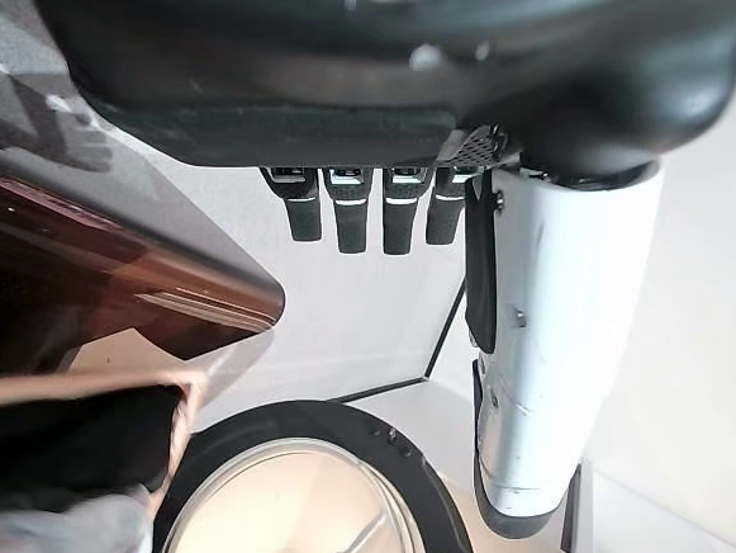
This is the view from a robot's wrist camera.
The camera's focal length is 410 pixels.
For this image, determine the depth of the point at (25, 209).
Approximately 0.21 m.
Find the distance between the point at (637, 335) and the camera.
Approximately 1.27 m.
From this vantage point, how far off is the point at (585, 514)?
Approximately 1.01 m.
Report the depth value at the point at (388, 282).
Approximately 1.25 m.
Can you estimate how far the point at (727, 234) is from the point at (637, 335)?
Approximately 0.38 m.
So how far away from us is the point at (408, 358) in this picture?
Approximately 1.61 m.
